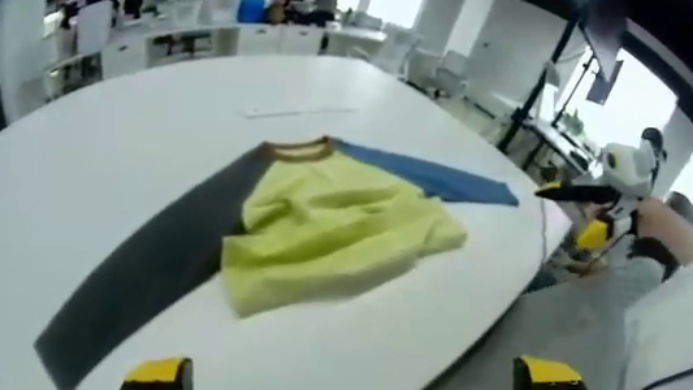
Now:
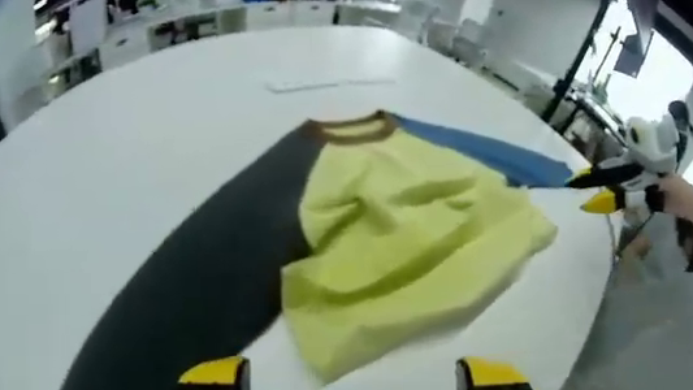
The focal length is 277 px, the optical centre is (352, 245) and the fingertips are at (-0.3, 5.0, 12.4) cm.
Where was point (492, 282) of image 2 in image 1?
[377, 266]
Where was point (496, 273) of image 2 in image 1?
[383, 258]
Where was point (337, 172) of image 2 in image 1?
[278, 181]
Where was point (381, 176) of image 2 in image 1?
[310, 186]
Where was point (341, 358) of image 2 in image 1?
[256, 302]
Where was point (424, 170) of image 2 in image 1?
[348, 184]
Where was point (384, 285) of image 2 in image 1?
[294, 258]
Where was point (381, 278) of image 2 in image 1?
[292, 253]
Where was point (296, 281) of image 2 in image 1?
[232, 248]
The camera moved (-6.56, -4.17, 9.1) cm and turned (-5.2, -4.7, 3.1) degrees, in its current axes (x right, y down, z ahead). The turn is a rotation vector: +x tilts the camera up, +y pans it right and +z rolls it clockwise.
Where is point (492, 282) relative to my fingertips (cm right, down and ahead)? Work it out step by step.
Same point in image 1: (377, 266)
Lens distortion: too large to triangulate
Depth ≈ 21.7 cm
Right of the camera ≈ 12.1 cm
Down from the camera ≈ 3.3 cm
From the fingertips = (right, down, depth) - fingertips = (12.1, 3.3, 21.7) - (-0.3, 5.0, 12.4) = (12.4, -1.7, 9.3) cm
Is that point where the fingertips would close? no
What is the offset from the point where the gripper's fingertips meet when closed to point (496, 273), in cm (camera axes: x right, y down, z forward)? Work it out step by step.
Same point in image 1: (383, 258)
Lens distortion: too large to triangulate
Depth ≈ 22.4 cm
Right of the camera ≈ 12.9 cm
Down from the camera ≈ 2.6 cm
From the fingertips = (right, down, depth) - fingertips = (12.9, 2.6, 22.4) - (-0.3, 5.0, 12.4) = (13.2, -2.4, 10.0) cm
Is that point where the fingertips would close? no
